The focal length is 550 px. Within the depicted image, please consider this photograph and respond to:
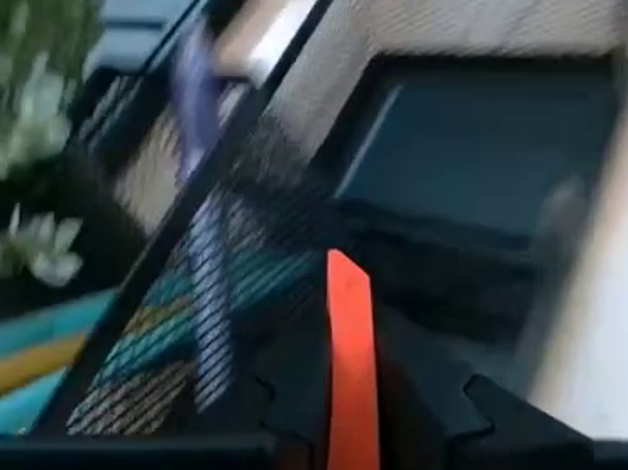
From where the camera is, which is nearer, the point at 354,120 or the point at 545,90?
the point at 545,90

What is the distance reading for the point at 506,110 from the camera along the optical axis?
0.208 metres

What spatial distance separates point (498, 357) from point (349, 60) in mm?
131

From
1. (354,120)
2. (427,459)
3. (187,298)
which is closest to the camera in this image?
(427,459)

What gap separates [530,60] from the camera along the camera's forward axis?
0.217 m

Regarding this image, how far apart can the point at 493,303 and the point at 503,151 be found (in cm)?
6.1

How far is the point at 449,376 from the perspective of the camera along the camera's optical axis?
2.95 inches

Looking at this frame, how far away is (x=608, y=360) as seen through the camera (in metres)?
0.150

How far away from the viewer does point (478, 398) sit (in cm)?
6.9

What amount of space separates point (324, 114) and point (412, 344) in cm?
15.2

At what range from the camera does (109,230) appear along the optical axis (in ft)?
0.570

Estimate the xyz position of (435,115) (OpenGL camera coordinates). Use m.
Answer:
(0.049, 0.048, -0.222)

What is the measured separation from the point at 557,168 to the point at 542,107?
30 millimetres

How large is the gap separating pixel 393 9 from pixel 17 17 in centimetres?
19.0

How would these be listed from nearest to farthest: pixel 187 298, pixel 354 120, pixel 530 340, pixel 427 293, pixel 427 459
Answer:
pixel 427 459, pixel 187 298, pixel 530 340, pixel 427 293, pixel 354 120

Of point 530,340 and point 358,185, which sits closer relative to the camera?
point 530,340

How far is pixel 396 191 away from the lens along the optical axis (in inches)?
8.21

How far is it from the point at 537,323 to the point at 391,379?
9.9 centimetres

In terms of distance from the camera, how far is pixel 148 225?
0.256 meters

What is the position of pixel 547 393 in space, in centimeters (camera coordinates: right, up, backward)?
(6.4, -4.4, -15.2)

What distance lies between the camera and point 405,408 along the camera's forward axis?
7.2 centimetres

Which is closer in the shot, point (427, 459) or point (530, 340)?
point (427, 459)

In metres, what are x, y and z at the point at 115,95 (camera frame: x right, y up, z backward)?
(-0.106, 0.074, -0.289)
